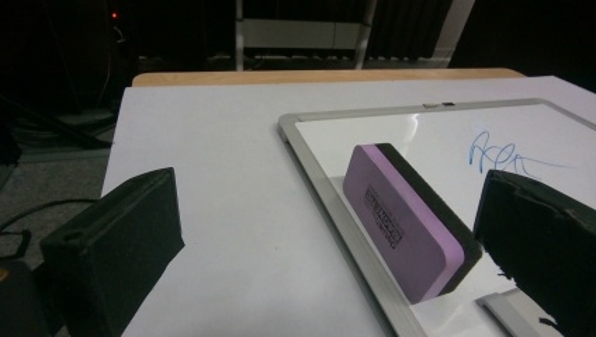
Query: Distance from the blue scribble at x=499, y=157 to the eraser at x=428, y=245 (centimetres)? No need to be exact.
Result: roughly 23 cm
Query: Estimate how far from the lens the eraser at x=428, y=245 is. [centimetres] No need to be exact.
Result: roughly 17 cm
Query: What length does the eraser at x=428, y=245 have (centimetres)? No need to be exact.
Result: roughly 11 cm
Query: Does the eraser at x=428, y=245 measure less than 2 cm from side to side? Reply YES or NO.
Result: NO
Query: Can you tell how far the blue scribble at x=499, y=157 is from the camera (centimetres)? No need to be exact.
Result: roughly 34 cm
